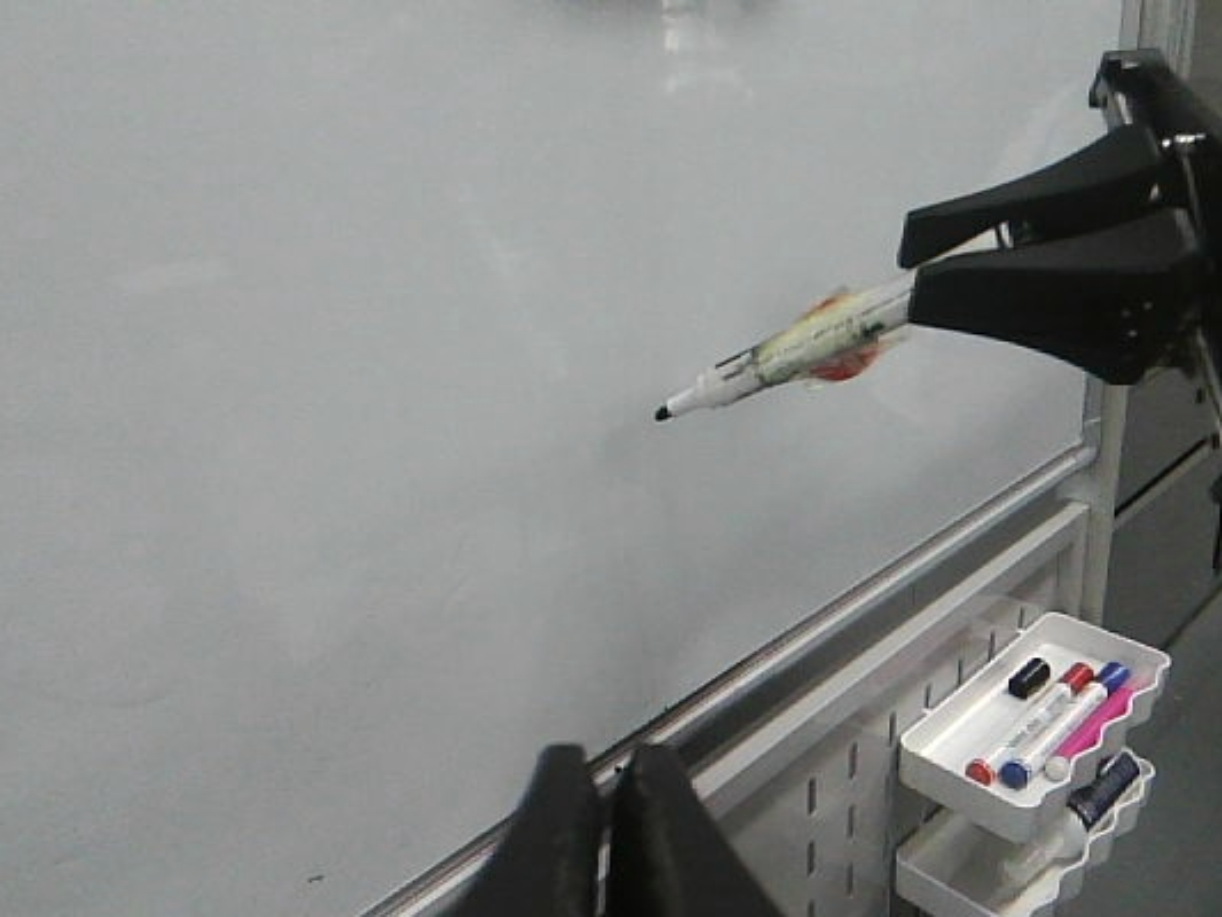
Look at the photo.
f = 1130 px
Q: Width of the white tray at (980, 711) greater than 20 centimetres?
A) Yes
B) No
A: B) No
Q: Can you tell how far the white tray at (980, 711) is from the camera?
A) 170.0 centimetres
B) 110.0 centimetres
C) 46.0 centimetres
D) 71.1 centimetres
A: D) 71.1 centimetres
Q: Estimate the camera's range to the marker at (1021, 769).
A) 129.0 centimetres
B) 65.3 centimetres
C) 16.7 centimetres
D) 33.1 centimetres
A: B) 65.3 centimetres
